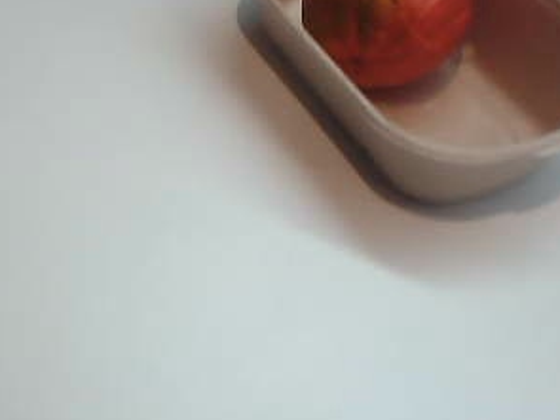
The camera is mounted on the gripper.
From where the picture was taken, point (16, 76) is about 0.41 metres away.
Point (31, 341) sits 0.32 metres from the camera.
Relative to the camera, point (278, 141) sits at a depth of 0.39 metres.
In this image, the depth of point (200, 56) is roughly 0.42 metres.
